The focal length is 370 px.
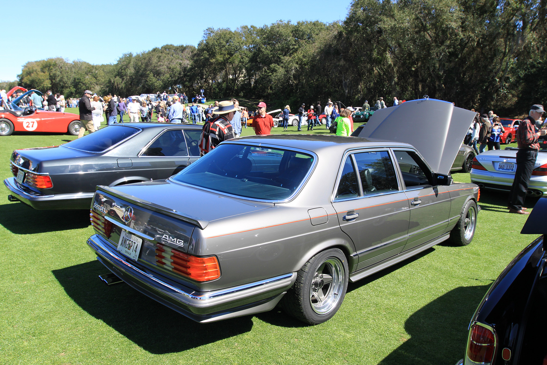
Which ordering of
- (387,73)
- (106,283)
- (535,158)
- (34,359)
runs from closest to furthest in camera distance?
(34,359), (106,283), (535,158), (387,73)

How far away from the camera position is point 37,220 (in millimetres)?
5670

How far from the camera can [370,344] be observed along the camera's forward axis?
2941 millimetres

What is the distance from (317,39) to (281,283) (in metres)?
46.2

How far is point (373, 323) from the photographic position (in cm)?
324

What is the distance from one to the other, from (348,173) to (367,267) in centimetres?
97

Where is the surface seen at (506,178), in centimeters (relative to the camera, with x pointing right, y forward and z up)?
(491, 773, 9)

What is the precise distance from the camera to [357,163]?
360cm

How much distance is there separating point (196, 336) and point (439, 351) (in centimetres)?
193

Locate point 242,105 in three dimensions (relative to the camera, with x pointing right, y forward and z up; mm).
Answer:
(-4750, 56083, 11770)

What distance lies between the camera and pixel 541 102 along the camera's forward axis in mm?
31354

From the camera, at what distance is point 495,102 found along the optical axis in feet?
111

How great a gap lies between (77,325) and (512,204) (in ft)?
24.5

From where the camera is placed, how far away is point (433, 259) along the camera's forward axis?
4.81m

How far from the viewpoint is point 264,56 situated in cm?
6108

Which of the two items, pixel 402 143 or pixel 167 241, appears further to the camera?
pixel 402 143

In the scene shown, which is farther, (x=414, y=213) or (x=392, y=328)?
(x=414, y=213)

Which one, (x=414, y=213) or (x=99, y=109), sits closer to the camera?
(x=414, y=213)

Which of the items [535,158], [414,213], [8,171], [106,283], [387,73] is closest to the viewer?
[106,283]

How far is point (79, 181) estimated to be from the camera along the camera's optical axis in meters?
5.01

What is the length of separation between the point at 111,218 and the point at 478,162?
313 inches

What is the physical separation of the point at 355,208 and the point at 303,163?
2.08 ft

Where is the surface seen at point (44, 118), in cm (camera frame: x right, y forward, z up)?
(-888, 1418, 250)
